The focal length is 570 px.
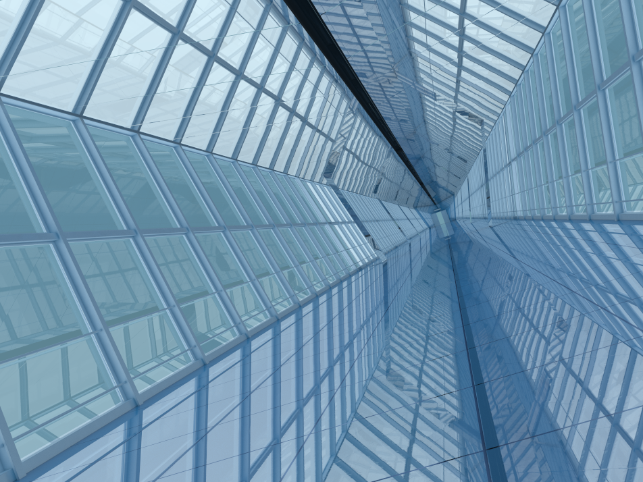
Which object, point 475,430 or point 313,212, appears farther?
point 313,212

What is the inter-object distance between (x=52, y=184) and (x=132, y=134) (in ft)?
111

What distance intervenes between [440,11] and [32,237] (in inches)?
255

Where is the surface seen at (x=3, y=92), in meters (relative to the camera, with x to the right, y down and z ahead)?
(-4.57, -2.05, 7.99)

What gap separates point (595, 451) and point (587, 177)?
10847 mm

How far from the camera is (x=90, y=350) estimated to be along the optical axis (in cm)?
3922

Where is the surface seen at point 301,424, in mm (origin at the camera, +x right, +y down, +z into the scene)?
(-127, 1114, 4161)

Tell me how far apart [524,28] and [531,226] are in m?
5.89

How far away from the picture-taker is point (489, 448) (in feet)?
8.98

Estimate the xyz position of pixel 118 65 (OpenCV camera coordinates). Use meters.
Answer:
(-2.70, -2.25, 7.27)

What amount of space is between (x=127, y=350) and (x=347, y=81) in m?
30.9

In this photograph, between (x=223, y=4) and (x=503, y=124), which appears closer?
(x=223, y=4)

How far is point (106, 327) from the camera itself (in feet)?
25.3

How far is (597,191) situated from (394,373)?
2098cm

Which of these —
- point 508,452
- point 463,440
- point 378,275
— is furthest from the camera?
point 378,275

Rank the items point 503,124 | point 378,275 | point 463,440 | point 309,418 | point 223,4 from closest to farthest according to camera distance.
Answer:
point 463,440
point 309,418
point 223,4
point 378,275
point 503,124

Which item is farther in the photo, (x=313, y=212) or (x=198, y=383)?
(x=313, y=212)

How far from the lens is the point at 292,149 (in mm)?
16918

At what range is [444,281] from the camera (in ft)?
31.9

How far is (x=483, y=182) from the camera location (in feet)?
136

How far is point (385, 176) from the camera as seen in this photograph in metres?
30.7

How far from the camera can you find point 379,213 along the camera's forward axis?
44552 mm

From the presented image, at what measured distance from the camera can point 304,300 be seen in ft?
52.9
